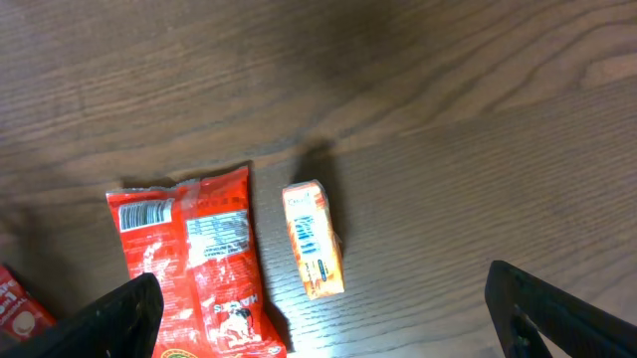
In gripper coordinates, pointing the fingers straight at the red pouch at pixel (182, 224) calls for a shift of 9.6 centimetres left and 5.6 centimetres down.
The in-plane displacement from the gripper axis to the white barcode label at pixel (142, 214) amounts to 12.7 centimetres left and 5.1 centimetres down.
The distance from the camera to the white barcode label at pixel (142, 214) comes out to 23.5 centimetres.
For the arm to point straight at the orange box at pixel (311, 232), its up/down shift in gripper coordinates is 4.7 centimetres down.
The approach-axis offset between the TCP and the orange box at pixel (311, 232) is 10.3 centimetres.
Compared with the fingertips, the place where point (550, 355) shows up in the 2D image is lower.
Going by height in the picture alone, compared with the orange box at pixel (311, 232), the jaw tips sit lower.
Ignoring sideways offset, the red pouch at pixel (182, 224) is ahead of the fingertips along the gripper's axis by 12.4 centimetres.
